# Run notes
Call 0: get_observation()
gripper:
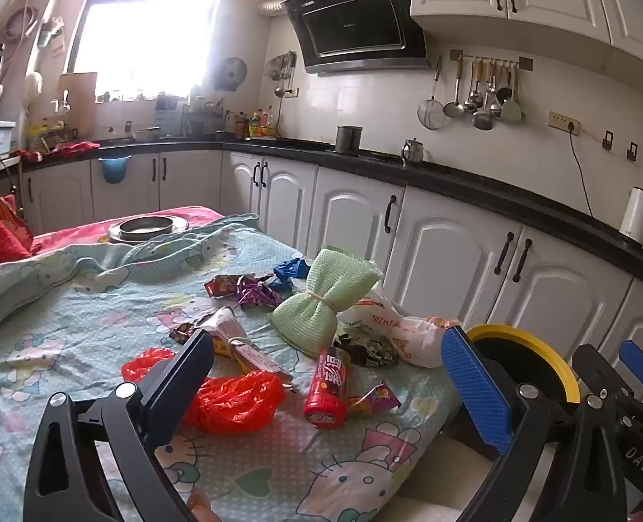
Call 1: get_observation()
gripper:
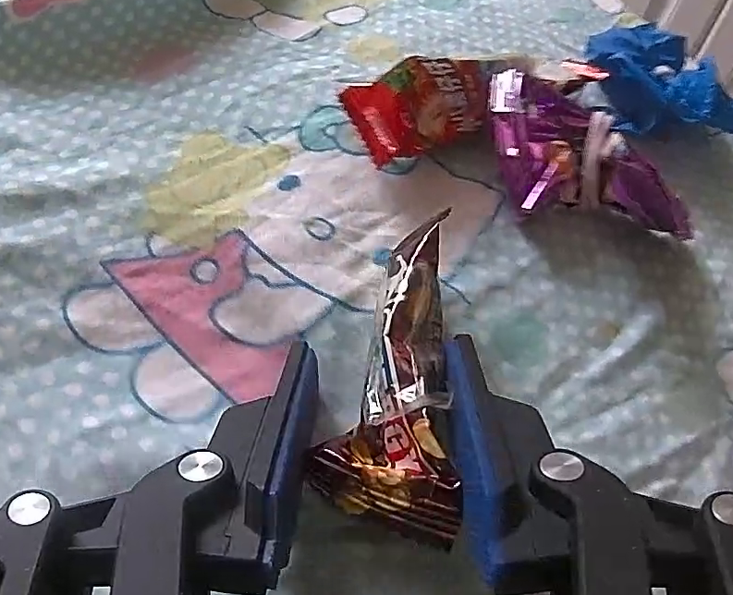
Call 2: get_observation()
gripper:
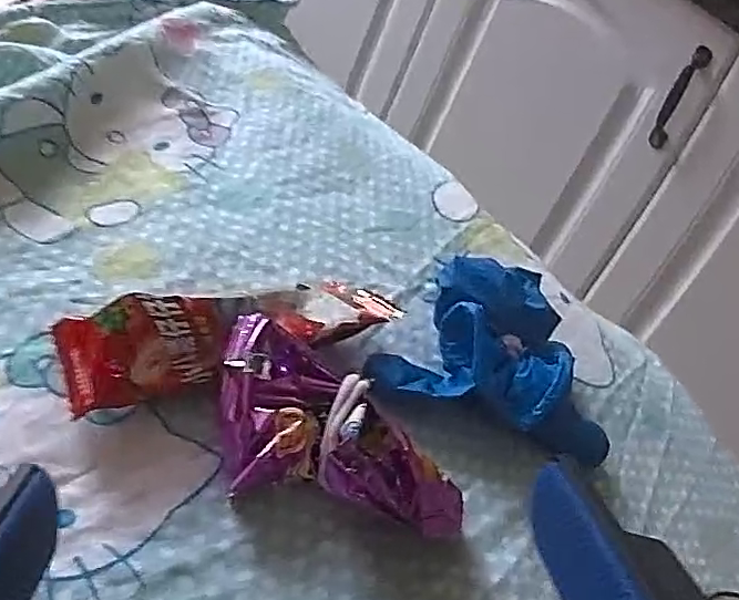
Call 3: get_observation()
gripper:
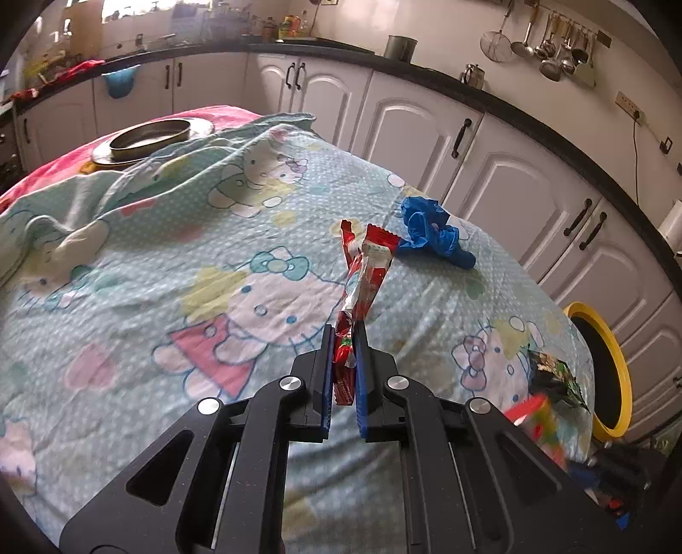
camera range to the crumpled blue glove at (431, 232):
212 mm
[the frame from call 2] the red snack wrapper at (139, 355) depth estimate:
173 mm
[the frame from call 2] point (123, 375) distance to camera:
171 mm
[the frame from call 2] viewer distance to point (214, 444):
182 mm
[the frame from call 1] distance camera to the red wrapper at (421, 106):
164 mm
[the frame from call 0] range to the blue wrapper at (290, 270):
425 mm
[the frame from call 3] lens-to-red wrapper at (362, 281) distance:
129 mm
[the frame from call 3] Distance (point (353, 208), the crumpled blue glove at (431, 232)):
78 mm
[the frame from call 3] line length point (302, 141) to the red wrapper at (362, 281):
280 mm
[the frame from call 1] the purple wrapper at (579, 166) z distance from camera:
161 mm
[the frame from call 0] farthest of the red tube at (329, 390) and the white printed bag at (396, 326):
The white printed bag
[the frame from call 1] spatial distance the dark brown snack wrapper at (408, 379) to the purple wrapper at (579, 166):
92 mm
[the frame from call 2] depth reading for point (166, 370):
177 mm
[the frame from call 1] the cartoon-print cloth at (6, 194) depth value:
134 mm
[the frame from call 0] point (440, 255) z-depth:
813 mm
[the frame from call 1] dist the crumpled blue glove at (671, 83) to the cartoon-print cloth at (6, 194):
229 mm
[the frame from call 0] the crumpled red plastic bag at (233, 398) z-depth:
180 mm
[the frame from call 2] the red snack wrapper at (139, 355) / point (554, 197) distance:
724 mm
